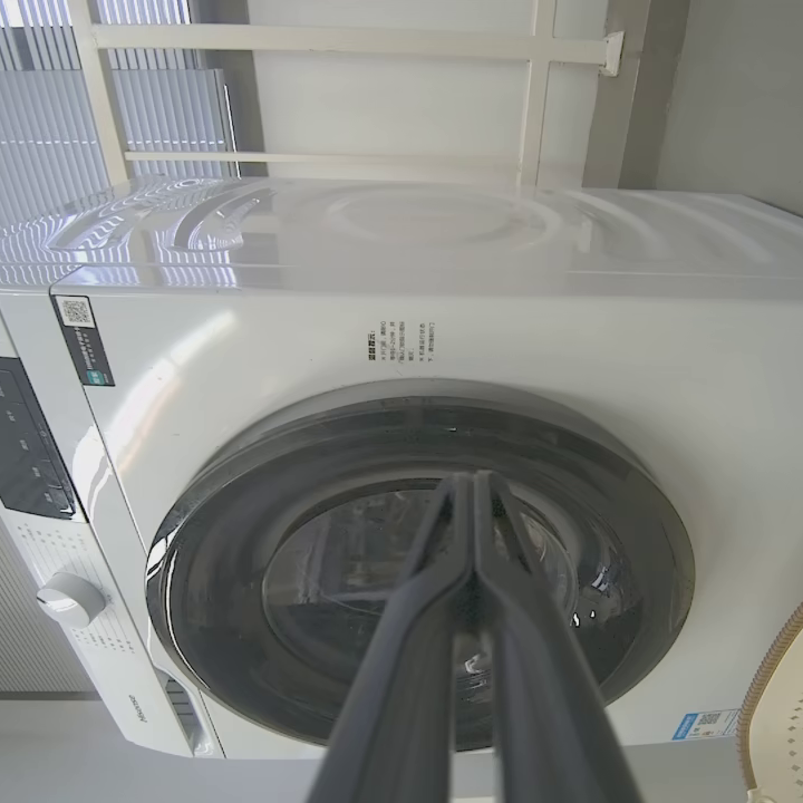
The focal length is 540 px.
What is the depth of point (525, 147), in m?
1.015
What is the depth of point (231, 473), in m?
0.365
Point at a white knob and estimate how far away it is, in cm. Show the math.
Location: (71, 600)
Edge pixels: (50, 580), (91, 621)
Span in pixels = √((91 - 50)² + (621 - 580)²) = 58 px
Physical span ≈ 5.1 cm
Depth = focal length · physical span / span in pixels = 540 · 5.1 / 58 = 47.5 cm
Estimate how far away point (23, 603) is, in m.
1.422
